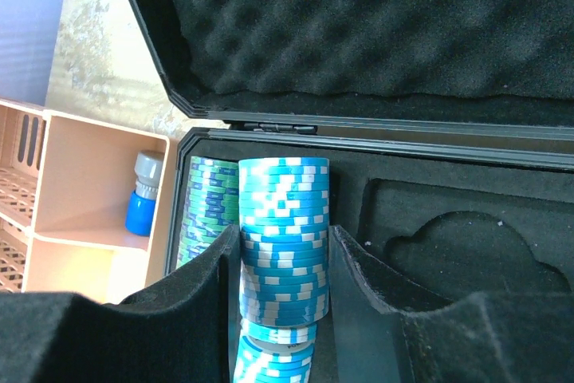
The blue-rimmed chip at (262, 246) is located 1.6 centimeters from the end effector's fingertips.
